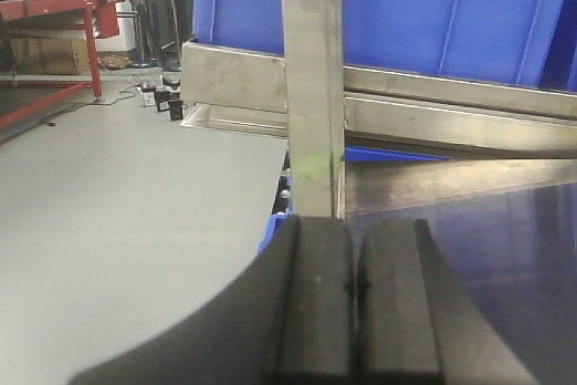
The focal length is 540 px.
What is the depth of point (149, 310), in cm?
149.6
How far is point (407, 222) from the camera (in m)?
0.111
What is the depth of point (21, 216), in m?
2.062
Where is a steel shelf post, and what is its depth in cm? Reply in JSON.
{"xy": [312, 52], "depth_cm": 58.0}
